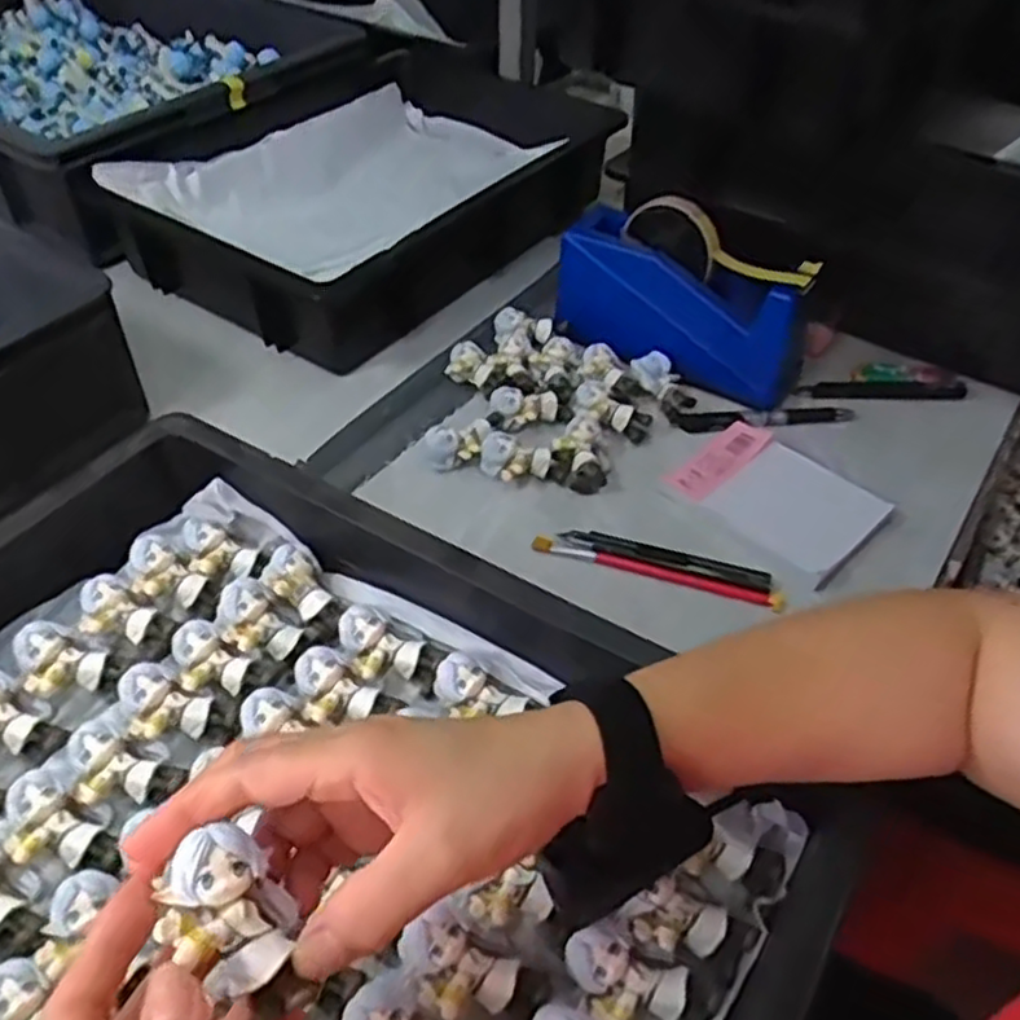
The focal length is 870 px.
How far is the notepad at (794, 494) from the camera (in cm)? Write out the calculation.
Edge pixels: (708, 443), (860, 547)
Real span ≈ 12.8 cm
Apparent span = sqrt((860 - 708)^2 + (547 - 443)^2) = 184 px
Depth = focal length * real span / apparent span = 870 * 12.8 / 184 = 60.5 cm
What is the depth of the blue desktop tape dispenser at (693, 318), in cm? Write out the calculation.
Edge pixels: (560, 248), (804, 345)
Real span ≈ 20.7 cm
Apparent span = sqrt((804 - 560)^2 + (345 - 248)^2) = 263 px
Depth = focal length * real span / apparent span = 870 * 20.7 / 263 = 68.5 cm
